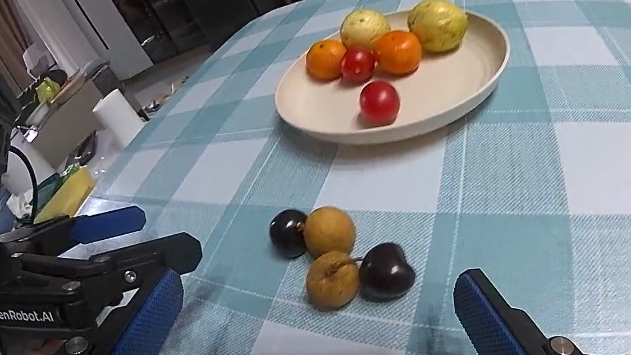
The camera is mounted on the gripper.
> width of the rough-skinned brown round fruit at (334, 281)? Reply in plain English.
A gripper closing on the rough-skinned brown round fruit at (334, 281) needs an opening of about 2.4 cm.
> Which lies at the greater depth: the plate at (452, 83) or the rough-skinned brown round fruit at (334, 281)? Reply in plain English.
When the plate at (452, 83) and the rough-skinned brown round fruit at (334, 281) are compared by camera distance, the farther is the plate.
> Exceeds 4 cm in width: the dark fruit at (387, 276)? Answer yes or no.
No.
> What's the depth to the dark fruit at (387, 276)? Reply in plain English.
The dark fruit at (387, 276) lies at roughly 14.3 cm from the camera.
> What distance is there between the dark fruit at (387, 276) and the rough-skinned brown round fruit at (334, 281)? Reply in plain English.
The straight-line distance between the dark fruit at (387, 276) and the rough-skinned brown round fruit at (334, 281) is 2.3 cm.
